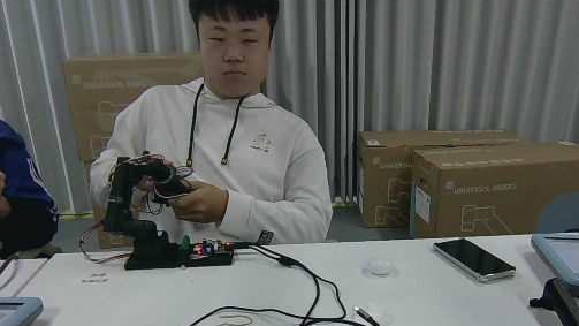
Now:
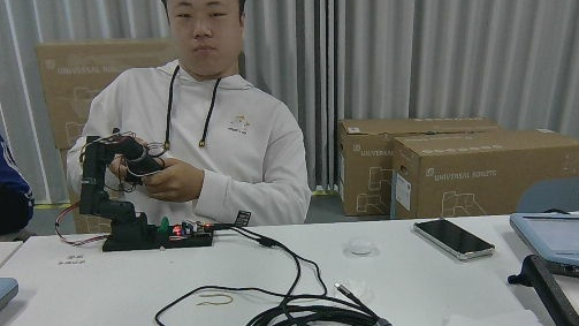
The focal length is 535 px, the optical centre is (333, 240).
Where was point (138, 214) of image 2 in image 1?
[160, 233]
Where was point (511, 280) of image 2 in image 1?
[533, 304]
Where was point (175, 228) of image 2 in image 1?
[196, 247]
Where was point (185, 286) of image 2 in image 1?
[205, 306]
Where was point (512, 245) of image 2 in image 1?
[533, 267]
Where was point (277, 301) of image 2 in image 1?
[296, 323]
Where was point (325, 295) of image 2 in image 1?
[344, 318]
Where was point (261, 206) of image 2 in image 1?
[283, 226]
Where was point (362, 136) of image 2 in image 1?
[381, 149]
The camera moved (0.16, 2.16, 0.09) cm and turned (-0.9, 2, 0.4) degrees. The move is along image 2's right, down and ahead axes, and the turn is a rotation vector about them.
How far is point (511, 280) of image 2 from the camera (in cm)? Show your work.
In image 1: (533, 304)
Lens distortion: small
Corrected for the turn = (533, 304) rotated by (0.9, -2, -0.4) degrees = (512, 293)
Parallax in y = 293 − 280 = 13 px
Pixels from centre = 293 − 240 = 53 px
Depth = (focal length × move down − pixels from centre × move ahead) ÷ parallax = (535 × 2.16 − 53 × 0.09) ÷ 13 = (1155.6 − 4.77) ÷ 13 = 1150.83 ÷ 13 = 88.5 cm
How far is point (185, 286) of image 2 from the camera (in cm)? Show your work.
In image 1: (205, 306)
Lens distortion: small
Corrected for the turn = (205, 306) rotated by (0.9, -2, -0.4) degrees = (186, 299)
Parallax in y = 299 − 286 = 13 px
Pixels from centre = 299 − 240 = 59 px
Depth = (focal length × move down − pixels from centre × move ahead) ÷ parallax = (535 × 2.16 − 59 × 0.09) ÷ 13 = (1155.6 − 5.31) ÷ 13 = 1150.29 ÷ 13 = 88.5 cm
